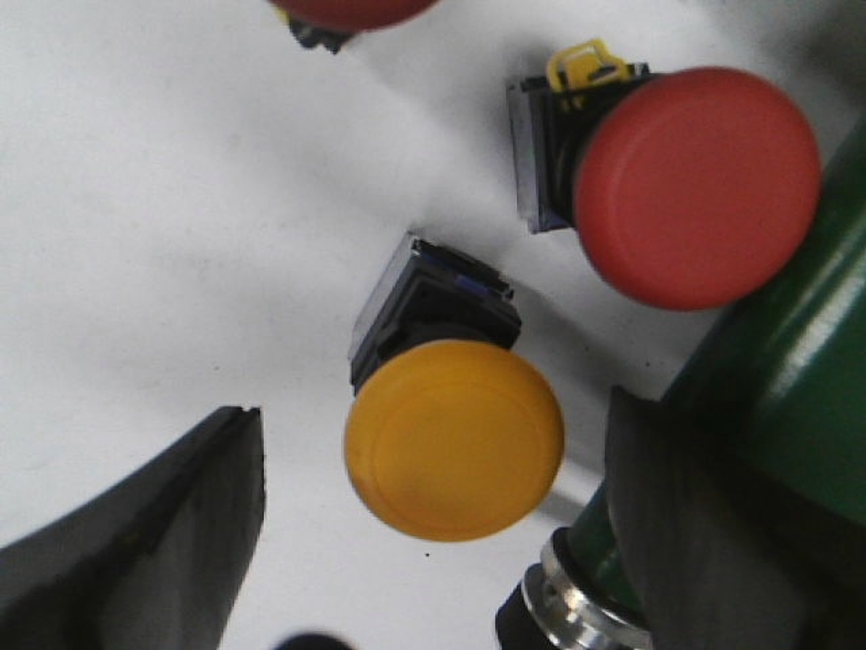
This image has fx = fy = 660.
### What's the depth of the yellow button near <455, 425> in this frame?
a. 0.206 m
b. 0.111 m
b

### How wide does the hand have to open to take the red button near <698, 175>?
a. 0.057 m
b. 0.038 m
b

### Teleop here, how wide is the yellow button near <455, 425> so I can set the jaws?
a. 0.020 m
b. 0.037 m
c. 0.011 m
b

